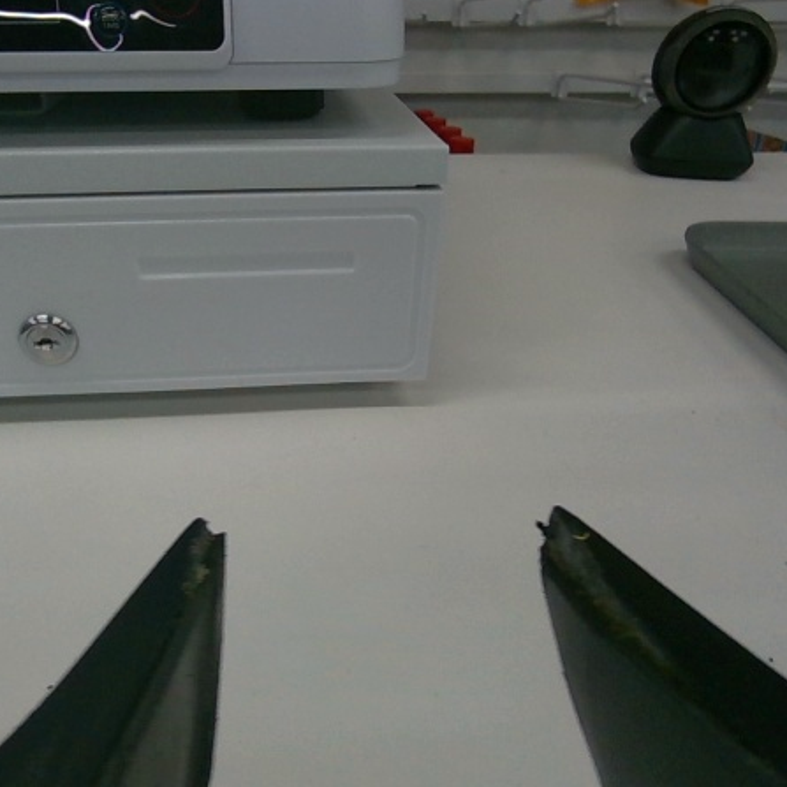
Width-wise, the small round lock at (48, 338) comes in at 2.2 cm.
Looking at the small round lock at (48, 338) and the register at (71, 14), the one further back is the small round lock.
The range from the camera to the white cash drawer at (88, 294) is 26.9 cm.
